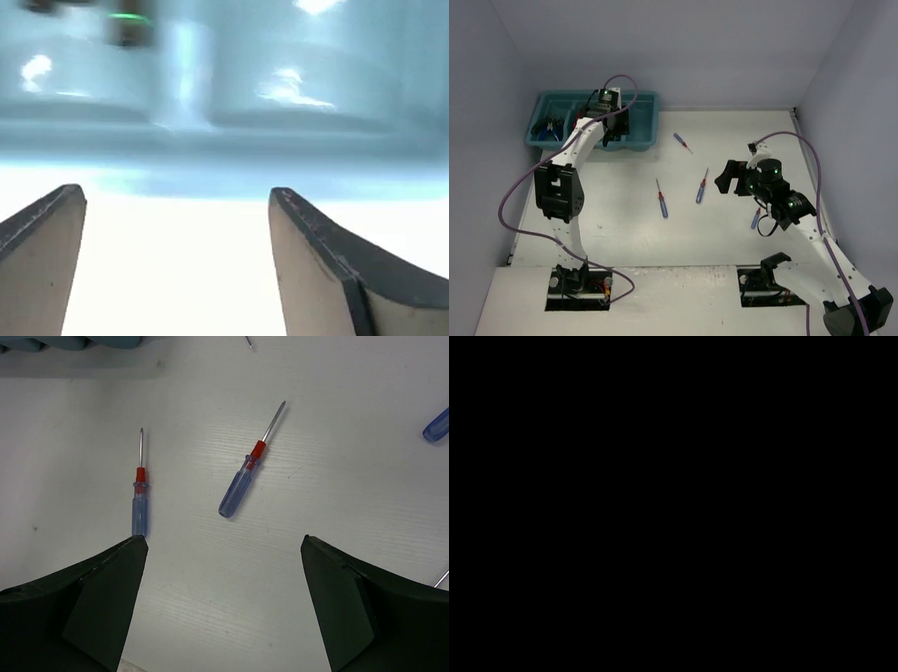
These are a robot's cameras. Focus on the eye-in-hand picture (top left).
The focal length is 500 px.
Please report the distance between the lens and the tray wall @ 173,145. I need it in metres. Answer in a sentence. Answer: The distance between the lens and the tray wall @ 173,145 is 0.218 metres.
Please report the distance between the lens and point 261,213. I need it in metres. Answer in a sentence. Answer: The distance between the lens and point 261,213 is 0.298 metres.
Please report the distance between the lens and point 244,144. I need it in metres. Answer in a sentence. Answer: The distance between the lens and point 244,144 is 0.218 metres.
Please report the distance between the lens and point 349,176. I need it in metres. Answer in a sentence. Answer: The distance between the lens and point 349,176 is 0.204 metres.
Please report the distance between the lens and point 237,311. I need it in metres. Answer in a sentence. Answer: The distance between the lens and point 237,311 is 0.310 metres.
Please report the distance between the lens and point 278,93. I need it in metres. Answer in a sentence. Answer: The distance between the lens and point 278,93 is 0.273 metres.
